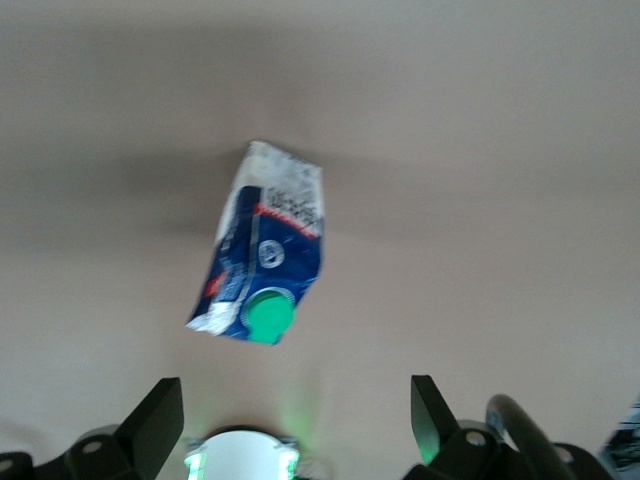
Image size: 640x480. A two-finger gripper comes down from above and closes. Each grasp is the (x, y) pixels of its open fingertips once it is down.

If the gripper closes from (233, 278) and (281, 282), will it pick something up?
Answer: No

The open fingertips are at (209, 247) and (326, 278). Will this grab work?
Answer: Yes

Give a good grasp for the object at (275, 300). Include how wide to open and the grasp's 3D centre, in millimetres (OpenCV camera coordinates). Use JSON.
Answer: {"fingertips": [[190, 271], [321, 288]], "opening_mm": 90, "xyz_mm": [-45, 27, 267]}

